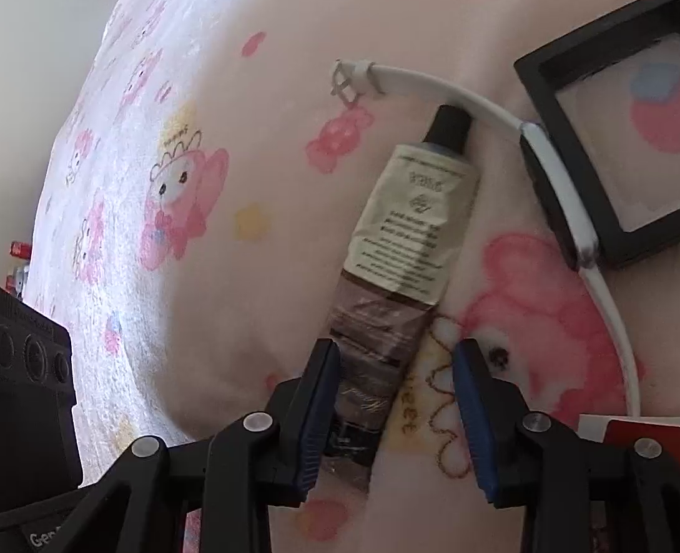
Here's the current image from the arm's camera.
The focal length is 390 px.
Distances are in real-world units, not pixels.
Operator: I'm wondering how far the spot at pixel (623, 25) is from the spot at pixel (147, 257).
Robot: Roughly 24.8 cm in a straight line.
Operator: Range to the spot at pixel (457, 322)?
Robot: That's 10.7 cm.
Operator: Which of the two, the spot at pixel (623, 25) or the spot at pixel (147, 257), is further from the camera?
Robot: The spot at pixel (147, 257), by depth.
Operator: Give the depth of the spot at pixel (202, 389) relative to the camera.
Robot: Maybe 16.9 cm.
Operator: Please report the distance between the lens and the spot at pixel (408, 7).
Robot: Its depth is about 12.9 cm.
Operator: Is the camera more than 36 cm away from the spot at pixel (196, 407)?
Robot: No.
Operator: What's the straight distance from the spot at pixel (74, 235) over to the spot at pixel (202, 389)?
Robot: Looks like 26.8 cm.
